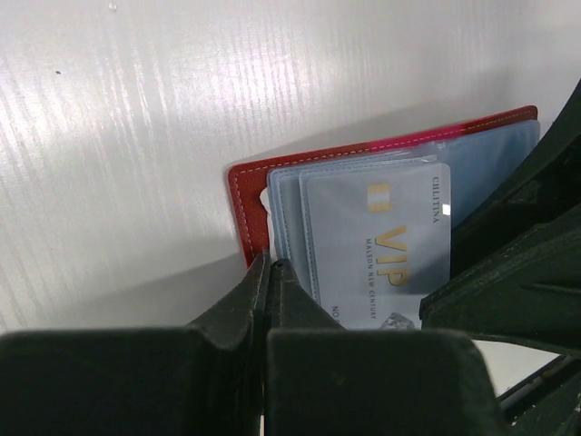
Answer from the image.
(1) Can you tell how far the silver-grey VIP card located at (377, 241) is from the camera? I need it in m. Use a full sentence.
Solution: The range from the camera to the silver-grey VIP card located at (377, 241) is 0.141 metres.
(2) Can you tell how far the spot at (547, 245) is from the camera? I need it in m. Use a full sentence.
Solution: The range from the camera to the spot at (547, 245) is 0.106 metres.
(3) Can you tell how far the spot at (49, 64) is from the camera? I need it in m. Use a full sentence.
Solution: The range from the camera to the spot at (49, 64) is 0.110 metres.
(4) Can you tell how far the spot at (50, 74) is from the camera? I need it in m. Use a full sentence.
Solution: The range from the camera to the spot at (50, 74) is 0.110 metres.
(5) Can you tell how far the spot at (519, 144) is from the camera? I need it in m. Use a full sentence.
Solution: The range from the camera to the spot at (519, 144) is 0.156 metres.
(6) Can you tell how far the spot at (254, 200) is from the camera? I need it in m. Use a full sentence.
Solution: The range from the camera to the spot at (254, 200) is 0.143 metres.
